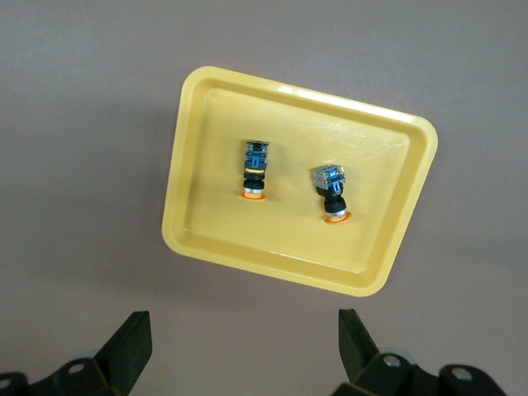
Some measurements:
Centering the tool tip on the yellow tray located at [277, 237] calls for a sideways translation of 3.1 cm right.
The camera is separated from the yellow tray by 47.8 cm.
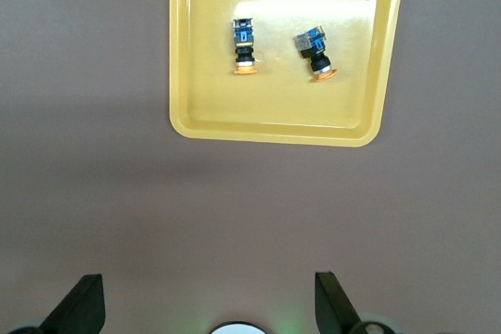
Centering the tool tip on the yellow tray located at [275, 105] calls for a sideways translation of 8.3 cm right.
The camera is separated from the yellow tray by 58.5 cm.
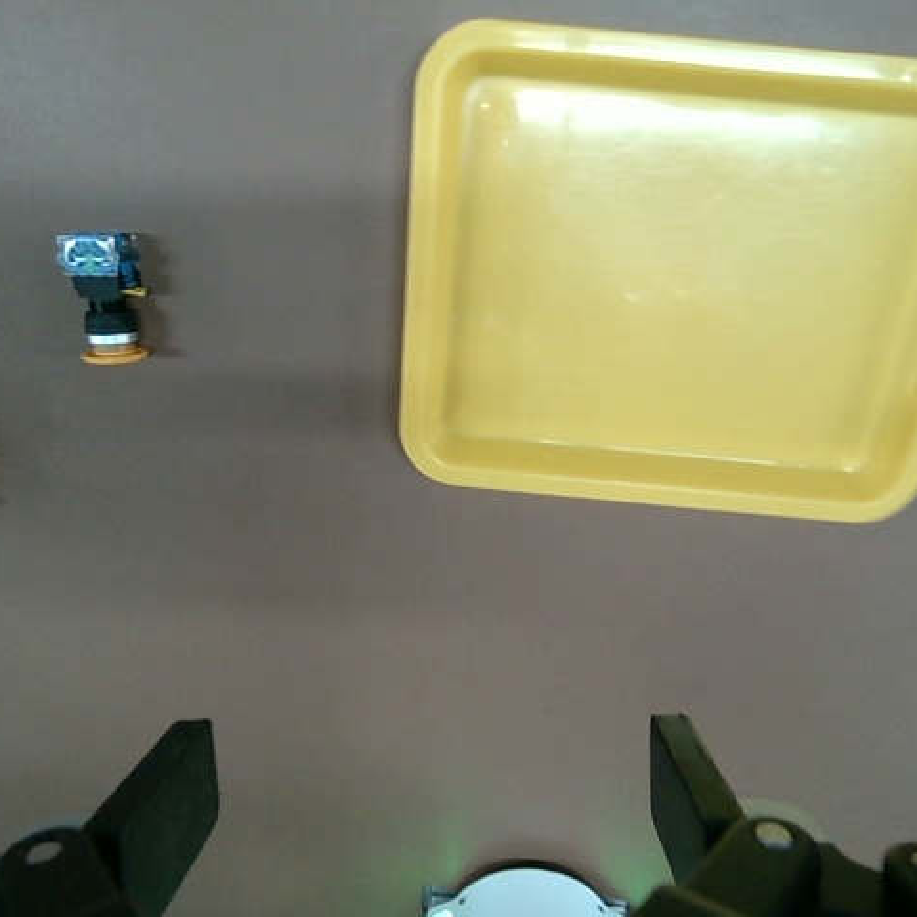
Centering the tool tip on the yellow tray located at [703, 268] calls for a sideways translation of 14.6 cm right.
The camera is separated from the yellow tray by 44.1 cm.
